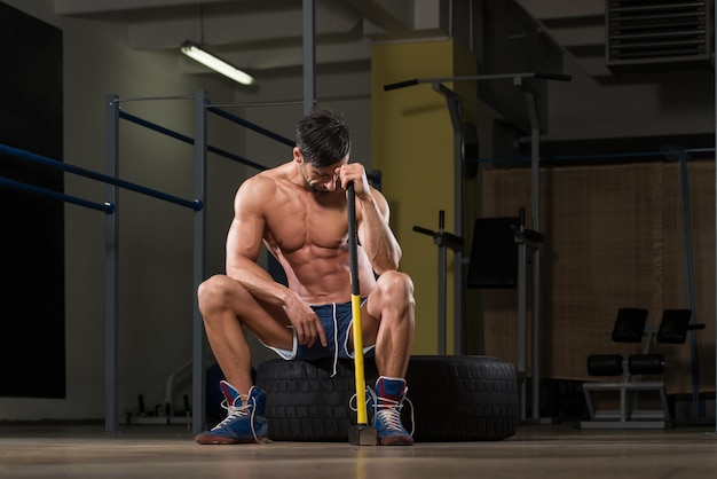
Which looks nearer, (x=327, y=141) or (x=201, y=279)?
(x=327, y=141)

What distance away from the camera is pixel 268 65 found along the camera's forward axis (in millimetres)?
9852

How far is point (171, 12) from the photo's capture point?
881 cm

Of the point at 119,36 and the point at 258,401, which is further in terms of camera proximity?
the point at 119,36

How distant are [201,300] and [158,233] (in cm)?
571

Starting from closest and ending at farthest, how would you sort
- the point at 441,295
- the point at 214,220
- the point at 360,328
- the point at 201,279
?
the point at 360,328 < the point at 201,279 < the point at 441,295 < the point at 214,220

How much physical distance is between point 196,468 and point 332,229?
1.55 metres

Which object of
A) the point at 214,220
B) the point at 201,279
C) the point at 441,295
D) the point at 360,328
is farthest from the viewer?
the point at 214,220

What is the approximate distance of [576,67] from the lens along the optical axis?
36.6ft

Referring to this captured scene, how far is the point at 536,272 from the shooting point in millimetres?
7711

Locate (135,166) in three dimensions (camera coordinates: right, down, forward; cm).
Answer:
(-155, -51, 877)

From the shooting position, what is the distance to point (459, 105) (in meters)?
8.20

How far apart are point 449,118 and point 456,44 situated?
0.53 m

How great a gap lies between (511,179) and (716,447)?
535 cm

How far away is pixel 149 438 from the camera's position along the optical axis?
449 cm

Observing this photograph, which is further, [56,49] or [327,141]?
[56,49]

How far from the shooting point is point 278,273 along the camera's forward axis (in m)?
8.32

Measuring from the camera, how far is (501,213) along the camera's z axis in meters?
8.44

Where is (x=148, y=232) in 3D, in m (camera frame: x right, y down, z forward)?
(-1.48, -0.05, 8.92)

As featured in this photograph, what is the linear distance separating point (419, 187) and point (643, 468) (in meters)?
6.63

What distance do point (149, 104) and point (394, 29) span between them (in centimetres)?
188

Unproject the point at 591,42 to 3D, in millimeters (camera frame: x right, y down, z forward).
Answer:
(1753, -1477, 9500)

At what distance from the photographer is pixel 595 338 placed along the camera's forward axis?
8.00 m
